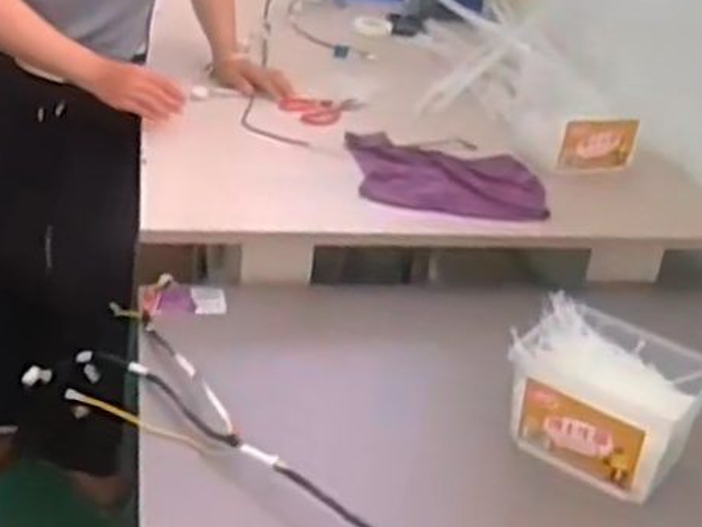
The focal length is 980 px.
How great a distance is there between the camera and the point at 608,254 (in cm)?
141.5

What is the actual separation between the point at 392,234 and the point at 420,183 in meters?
0.111

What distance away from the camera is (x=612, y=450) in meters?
1.001

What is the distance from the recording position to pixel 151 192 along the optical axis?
51.09 inches

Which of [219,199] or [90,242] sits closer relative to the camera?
[219,199]

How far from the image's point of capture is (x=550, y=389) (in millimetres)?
1020

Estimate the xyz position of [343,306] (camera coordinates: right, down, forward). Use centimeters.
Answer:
(-1.0, 5.7, 132.7)

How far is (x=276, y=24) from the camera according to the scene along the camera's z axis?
1.988 m

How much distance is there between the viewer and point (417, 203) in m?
1.349

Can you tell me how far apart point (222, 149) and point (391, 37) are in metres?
0.694

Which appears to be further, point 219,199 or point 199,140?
point 199,140

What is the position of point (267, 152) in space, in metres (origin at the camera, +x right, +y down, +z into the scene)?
(-0.123, -0.163, 1.446)

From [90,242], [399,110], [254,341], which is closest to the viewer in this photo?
[254,341]

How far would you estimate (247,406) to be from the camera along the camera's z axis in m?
1.179

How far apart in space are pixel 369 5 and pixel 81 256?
85.3 centimetres

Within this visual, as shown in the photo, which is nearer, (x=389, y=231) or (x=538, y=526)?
(x=538, y=526)

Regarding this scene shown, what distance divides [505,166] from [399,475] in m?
0.512

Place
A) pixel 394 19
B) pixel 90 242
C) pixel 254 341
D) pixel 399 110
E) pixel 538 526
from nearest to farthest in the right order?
pixel 538 526, pixel 254 341, pixel 399 110, pixel 90 242, pixel 394 19

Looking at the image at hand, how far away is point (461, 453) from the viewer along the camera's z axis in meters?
1.173

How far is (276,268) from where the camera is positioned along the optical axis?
51.90 inches

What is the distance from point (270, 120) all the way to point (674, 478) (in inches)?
32.81

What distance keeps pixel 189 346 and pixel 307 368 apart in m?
0.149

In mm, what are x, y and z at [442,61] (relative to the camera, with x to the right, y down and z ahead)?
(176, -389, 1874)
